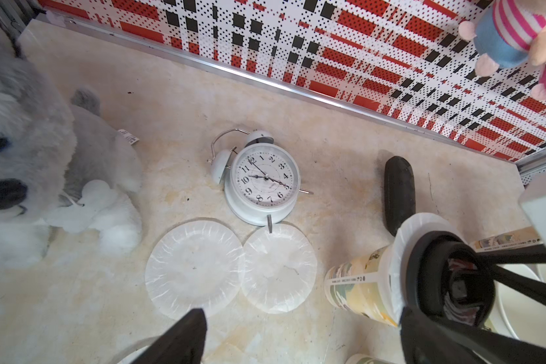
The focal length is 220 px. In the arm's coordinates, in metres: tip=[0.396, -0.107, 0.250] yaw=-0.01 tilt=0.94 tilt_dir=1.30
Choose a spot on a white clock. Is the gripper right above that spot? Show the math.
White clock: pixel (263, 180)
Going straight down, the gripper lands at: (244, 306)
Error right in the picture ≈ 0.006 m
Error up in the picture ≈ 0.157 m
Picture right, in the arm's axes = (cos(yaw), sin(yaw)) = (cos(-0.01), sin(-0.01)) = (1.000, -0.010)
Picture up, in the arm's axes = (-sin(yaw), cos(yaw)) = (0.010, 1.000)
Move = error right × picture right + error up × picture up = 0.006 × (1.000, -0.010) + 0.157 × (0.010, 1.000) = (0.008, 0.157) m
Goal = tip + move = (0.396, -0.107) + (0.008, 0.157) = (0.404, 0.050) m
Length of the move = √(0.008² + 0.157²) = 0.157 m
Lined up (within 0.02 m)? 0.157 ≥ 0.02, so no
